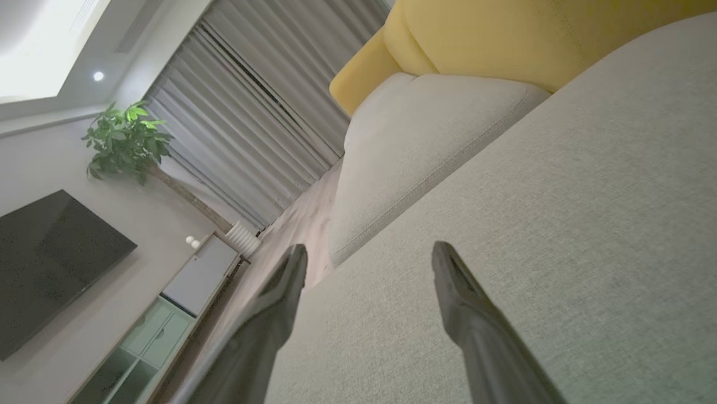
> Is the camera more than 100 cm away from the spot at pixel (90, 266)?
Yes
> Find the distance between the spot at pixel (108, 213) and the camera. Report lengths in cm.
~273 cm
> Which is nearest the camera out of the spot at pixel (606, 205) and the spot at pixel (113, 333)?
The spot at pixel (606, 205)
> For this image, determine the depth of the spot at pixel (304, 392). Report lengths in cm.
~29 cm
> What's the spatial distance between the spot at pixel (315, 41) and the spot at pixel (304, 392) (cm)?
~368 cm
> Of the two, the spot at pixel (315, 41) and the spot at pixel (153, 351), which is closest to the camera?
The spot at pixel (153, 351)
